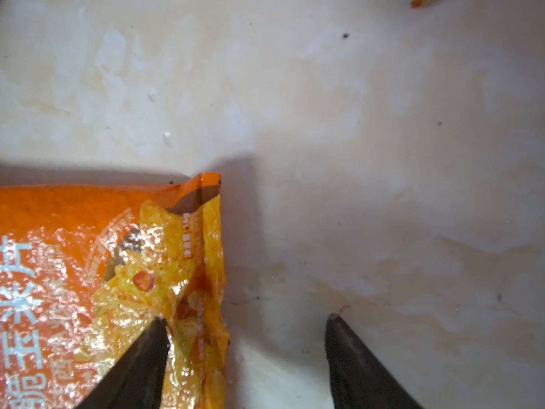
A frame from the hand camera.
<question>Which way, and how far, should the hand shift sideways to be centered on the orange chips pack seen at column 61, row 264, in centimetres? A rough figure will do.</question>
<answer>Left by 7 cm.</answer>
